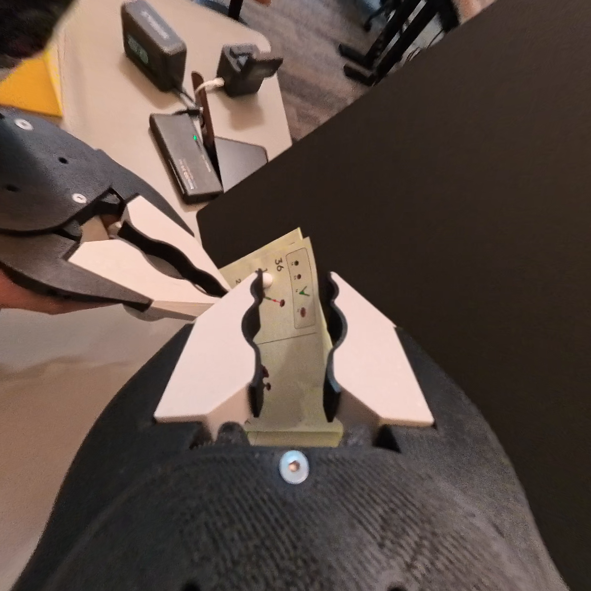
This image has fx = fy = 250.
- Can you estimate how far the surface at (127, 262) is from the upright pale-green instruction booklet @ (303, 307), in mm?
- 106 mm.
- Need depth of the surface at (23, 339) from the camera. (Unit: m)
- 0.256 m.
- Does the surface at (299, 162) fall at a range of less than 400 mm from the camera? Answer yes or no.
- Yes.
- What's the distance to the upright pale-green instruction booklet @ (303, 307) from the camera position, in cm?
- 16.8 cm.
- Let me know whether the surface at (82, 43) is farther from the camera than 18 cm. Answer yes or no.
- Yes.
